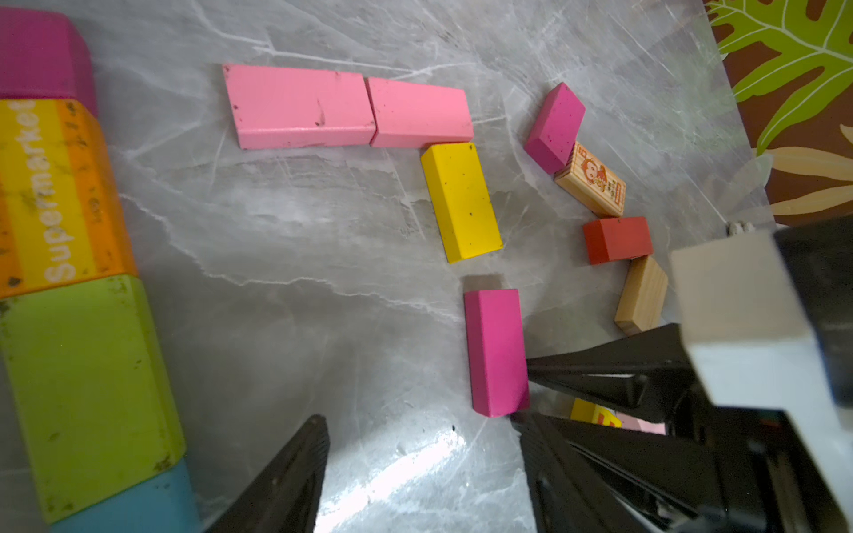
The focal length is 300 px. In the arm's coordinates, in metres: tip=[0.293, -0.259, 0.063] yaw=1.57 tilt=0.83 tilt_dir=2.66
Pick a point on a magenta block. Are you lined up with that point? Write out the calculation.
Magenta block: pixel (493, 308)
Where the gripper would land, going straight down: (375, 403)
Gap right in the image ≈ 0.059 m
Gap up in the image ≈ 0.043 m
Image right, in the arm's axes = (cos(yaw), sin(yaw)) = (cos(1.57), sin(1.57)) = (0.001, 1.000)
Image up, in the arm's axes = (-sin(yaw), cos(yaw)) = (-1.000, 0.001)
Move = gap right × image right + gap up × image up = 0.059 × (0.001, 1.000) + 0.043 × (-1.000, 0.001) = (-0.043, 0.059) m
New position = tip + move = (0.293, -0.259) + (-0.043, 0.059) = (0.250, -0.200) m
Length of the move = √((-0.043)² + 0.059²) = 0.073 m
Lined up (within 0.02 m)? 0.073 ≥ 0.02, so no
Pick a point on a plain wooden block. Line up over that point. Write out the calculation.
Plain wooden block: pixel (644, 293)
Where the gripper would land, going straight down: (375, 403)
Gap right in the image ≈ 0.204 m
Gap up in the image ≈ 0.059 m
Image right, in the arm's axes = (cos(yaw), sin(yaw)) = (cos(1.57), sin(1.57)) = (0.001, 1.000)
Image up, in the arm's axes = (-sin(yaw), cos(yaw)) = (-1.000, 0.001)
Move = gap right × image right + gap up × image up = 0.204 × (0.001, 1.000) + 0.059 × (-1.000, 0.001) = (-0.059, 0.204) m
New position = tip + move = (0.293, -0.259) + (-0.059, 0.204) = (0.234, -0.055) m
Length of the move = √((-0.059)² + 0.204²) = 0.212 m
Lined up to begin with (within 0.02 m)? 0.212 ≥ 0.02, so no
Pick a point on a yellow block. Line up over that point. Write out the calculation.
Yellow block: pixel (469, 230)
Where the gripper would land, going straight down: (375, 403)
Gap right in the image ≈ 0.044 m
Gap up in the image ≈ 0.081 m
Image right, in the arm's axes = (cos(yaw), sin(yaw)) = (cos(1.57), sin(1.57)) = (0.001, 1.000)
Image up, in the arm's axes = (-sin(yaw), cos(yaw)) = (-1.000, 0.001)
Move = gap right × image right + gap up × image up = 0.044 × (0.001, 1.000) + 0.081 × (-1.000, 0.001) = (-0.081, 0.044) m
New position = tip + move = (0.293, -0.259) + (-0.081, 0.044) = (0.212, -0.215) m
Length of the move = √((-0.081)² + 0.044²) = 0.092 m
Lined up to begin with (within 0.02 m)? 0.092 ≥ 0.02, so no
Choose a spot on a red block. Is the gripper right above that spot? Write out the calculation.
Red block: pixel (617, 237)
Where the gripper would land, going straight down: (375, 403)
Gap right in the image ≈ 0.176 m
Gap up in the image ≈ 0.096 m
Image right, in the arm's axes = (cos(yaw), sin(yaw)) = (cos(1.57), sin(1.57)) = (0.001, 1.000)
Image up, in the arm's axes = (-sin(yaw), cos(yaw)) = (-1.000, 0.001)
Move = gap right × image right + gap up × image up = 0.176 × (0.001, 1.000) + 0.096 × (-1.000, 0.001) = (-0.096, 0.176) m
New position = tip + move = (0.293, -0.259) + (-0.096, 0.176) = (0.197, -0.083) m
Length of the move = √((-0.096)² + 0.176²) = 0.200 m
Lined up (within 0.02 m)? 0.200 ≥ 0.02, so no
